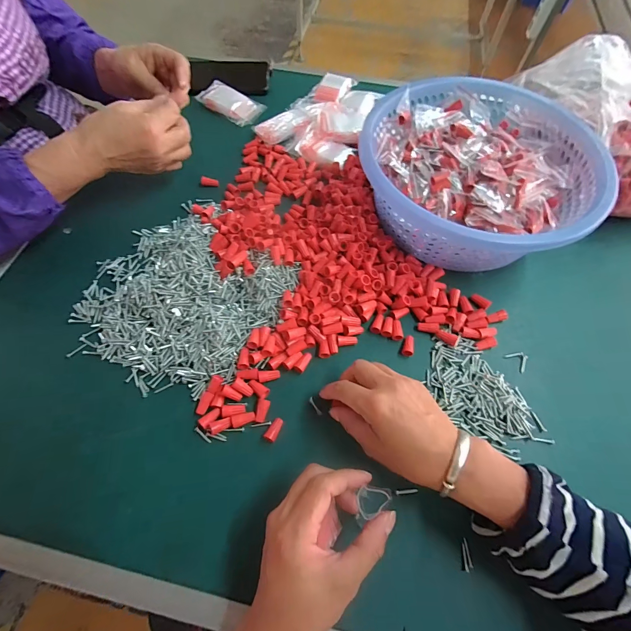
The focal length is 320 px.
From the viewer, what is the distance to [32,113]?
443mm

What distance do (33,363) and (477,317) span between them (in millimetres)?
493

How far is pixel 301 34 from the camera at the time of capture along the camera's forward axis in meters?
1.920

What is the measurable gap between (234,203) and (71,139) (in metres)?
0.182

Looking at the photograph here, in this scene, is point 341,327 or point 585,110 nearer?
point 341,327

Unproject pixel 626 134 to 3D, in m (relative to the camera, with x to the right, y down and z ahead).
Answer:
(0.391, -0.227, 0.400)

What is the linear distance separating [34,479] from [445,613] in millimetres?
381

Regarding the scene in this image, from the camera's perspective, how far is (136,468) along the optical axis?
0.303m

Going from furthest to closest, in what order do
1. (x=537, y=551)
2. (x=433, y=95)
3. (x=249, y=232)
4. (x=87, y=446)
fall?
(x=433, y=95)
(x=249, y=232)
(x=87, y=446)
(x=537, y=551)

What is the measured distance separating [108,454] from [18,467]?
3.20 inches

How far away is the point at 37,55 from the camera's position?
0.443 m

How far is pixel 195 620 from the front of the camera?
0.249 meters

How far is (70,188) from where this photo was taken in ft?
1.216

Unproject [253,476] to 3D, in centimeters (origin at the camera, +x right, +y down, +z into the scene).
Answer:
(-5.8, 15.1, 29.9)

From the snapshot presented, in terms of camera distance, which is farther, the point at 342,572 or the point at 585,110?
the point at 585,110

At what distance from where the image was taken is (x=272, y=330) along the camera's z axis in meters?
0.354

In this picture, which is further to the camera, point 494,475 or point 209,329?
point 209,329

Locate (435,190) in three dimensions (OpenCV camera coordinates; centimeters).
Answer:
(14.1, -14.6, 37.2)

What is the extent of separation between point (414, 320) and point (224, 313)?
0.720ft

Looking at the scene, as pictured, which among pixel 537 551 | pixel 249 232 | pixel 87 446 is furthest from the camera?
pixel 249 232

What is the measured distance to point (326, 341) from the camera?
1.158 feet

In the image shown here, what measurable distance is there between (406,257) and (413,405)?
0.691 ft

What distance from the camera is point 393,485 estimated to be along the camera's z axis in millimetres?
294
